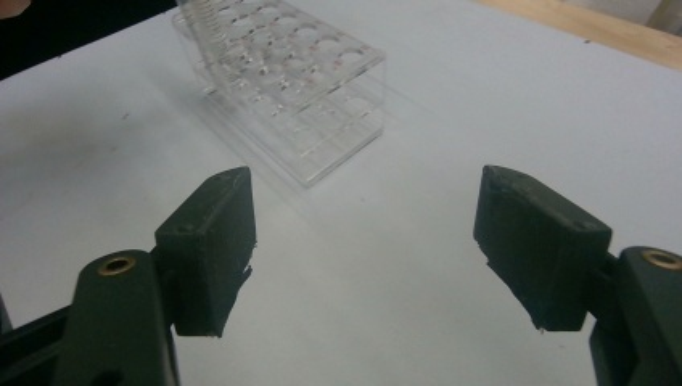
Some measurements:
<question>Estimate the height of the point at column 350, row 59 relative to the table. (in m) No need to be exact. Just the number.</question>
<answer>0.07</answer>
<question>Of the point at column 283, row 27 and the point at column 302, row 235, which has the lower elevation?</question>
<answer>point at column 302, row 235</answer>
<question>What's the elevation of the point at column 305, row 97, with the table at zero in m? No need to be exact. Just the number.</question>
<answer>0.07</answer>
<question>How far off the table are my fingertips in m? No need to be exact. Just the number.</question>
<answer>0.11</answer>
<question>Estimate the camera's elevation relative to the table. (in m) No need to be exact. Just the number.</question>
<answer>0.20</answer>
